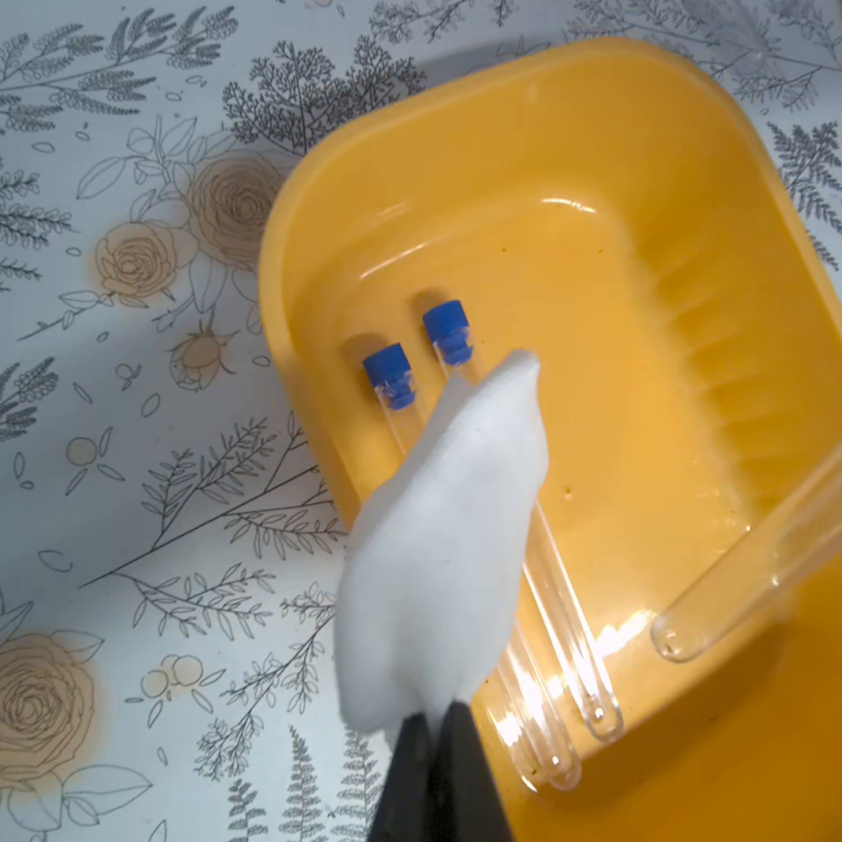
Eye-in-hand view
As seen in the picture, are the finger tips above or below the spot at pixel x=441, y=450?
Below
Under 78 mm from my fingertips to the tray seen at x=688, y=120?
No
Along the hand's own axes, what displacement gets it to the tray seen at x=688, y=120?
Right by 84 mm, up by 93 mm and forward by 133 mm
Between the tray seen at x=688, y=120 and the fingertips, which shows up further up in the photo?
The tray seen at x=688, y=120
